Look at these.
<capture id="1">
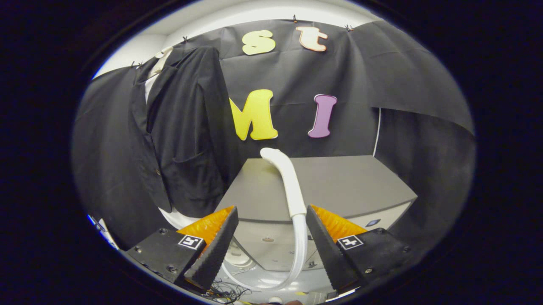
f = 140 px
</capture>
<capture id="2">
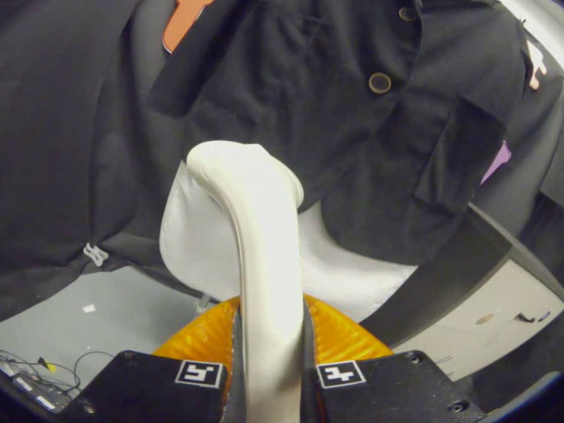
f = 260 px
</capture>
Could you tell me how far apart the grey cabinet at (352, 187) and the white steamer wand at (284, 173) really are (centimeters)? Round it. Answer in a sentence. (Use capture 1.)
Going straight from the grey cabinet at (352, 187) to the white steamer wand at (284, 173) covers 19cm.
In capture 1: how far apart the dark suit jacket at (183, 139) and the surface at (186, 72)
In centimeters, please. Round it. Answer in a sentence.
The distance separating the dark suit jacket at (183, 139) and the surface at (186, 72) is roughly 22cm.
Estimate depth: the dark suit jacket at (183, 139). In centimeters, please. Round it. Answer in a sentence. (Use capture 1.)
The dark suit jacket at (183, 139) sits 29cm from the camera.
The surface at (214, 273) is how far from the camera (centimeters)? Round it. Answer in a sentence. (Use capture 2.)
Looking through the camera, the surface at (214, 273) is about 30cm away.
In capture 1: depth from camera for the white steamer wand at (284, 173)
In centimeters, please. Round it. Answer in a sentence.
The white steamer wand at (284, 173) is at a depth of 33cm.
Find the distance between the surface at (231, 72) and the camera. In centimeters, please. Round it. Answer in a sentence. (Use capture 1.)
The camera depth at the surface at (231, 72) is 59cm.
